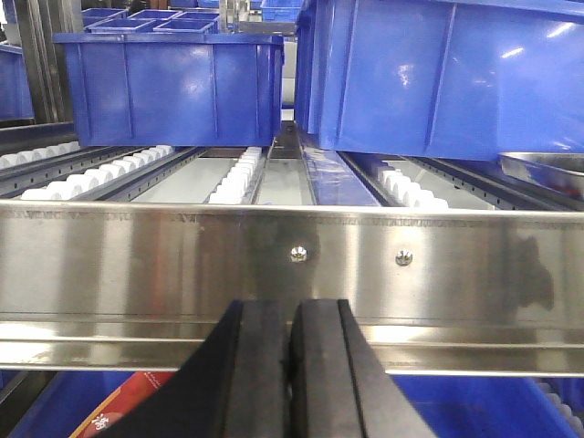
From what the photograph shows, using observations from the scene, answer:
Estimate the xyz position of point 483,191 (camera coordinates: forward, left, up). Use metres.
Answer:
(0.504, -0.225, 0.008)

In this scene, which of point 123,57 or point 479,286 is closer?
point 479,286

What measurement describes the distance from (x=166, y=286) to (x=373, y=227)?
0.12 m

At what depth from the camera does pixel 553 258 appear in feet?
0.80

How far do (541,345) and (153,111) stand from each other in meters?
0.63

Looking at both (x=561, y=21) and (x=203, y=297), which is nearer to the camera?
(x=203, y=297)

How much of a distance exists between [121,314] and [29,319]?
0.166 feet

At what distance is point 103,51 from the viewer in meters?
0.70

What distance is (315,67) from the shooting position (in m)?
0.54

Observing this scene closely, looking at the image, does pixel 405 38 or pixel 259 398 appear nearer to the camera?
pixel 259 398

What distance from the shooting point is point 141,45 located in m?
0.69

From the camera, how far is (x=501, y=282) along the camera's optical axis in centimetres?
24.7

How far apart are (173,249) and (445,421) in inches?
32.25

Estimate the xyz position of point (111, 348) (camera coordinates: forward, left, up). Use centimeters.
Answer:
(25.7, 9.5, -8.5)

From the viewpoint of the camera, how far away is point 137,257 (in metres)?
0.24

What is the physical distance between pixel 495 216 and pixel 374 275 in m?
0.07

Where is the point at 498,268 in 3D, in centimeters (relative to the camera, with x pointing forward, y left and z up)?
(24.5, -11.8, -3.8)

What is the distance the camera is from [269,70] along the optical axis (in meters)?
0.72

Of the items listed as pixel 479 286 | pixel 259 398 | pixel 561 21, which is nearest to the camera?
pixel 259 398

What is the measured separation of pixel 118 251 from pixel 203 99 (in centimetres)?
51.3

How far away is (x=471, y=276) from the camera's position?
246mm

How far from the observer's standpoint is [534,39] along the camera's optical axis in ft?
1.57

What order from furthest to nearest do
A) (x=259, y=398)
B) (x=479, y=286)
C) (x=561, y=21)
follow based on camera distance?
(x=561, y=21)
(x=479, y=286)
(x=259, y=398)
